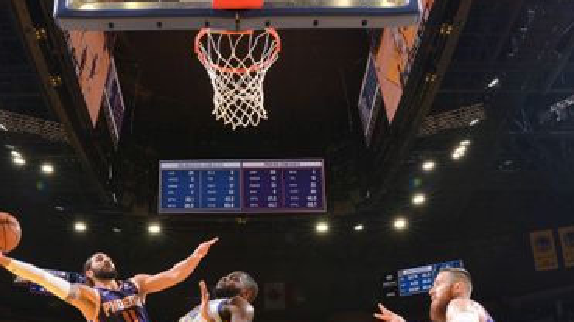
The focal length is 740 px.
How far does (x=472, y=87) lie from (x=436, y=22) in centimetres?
439

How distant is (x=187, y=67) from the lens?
20.1 meters

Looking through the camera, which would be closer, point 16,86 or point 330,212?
point 16,86

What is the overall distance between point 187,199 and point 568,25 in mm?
9488

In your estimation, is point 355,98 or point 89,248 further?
point 89,248

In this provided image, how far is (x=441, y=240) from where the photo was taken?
28.5 m

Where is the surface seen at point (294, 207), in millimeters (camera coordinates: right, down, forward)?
(181, 1182, 18522)

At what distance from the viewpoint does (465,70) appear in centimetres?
1583

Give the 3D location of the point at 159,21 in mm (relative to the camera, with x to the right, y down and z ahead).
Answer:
(-1238, -1346, 7149)

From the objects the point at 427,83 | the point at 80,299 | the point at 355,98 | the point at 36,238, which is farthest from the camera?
the point at 36,238

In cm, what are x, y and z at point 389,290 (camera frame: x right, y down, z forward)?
(373, 474, 2702)

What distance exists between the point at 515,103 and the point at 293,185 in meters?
5.55

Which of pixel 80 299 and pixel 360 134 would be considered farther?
pixel 360 134

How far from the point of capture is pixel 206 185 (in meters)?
18.7

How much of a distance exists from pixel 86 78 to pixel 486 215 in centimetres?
1802

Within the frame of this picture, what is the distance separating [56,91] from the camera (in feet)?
46.4

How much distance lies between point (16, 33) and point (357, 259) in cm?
1751

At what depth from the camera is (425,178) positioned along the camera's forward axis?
69.2 ft

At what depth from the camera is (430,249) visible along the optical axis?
93.6ft

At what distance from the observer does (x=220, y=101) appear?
11.0 metres

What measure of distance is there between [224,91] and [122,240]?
16406mm

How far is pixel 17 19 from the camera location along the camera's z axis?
11992 millimetres

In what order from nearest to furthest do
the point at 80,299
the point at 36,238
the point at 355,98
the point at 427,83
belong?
the point at 80,299, the point at 427,83, the point at 355,98, the point at 36,238
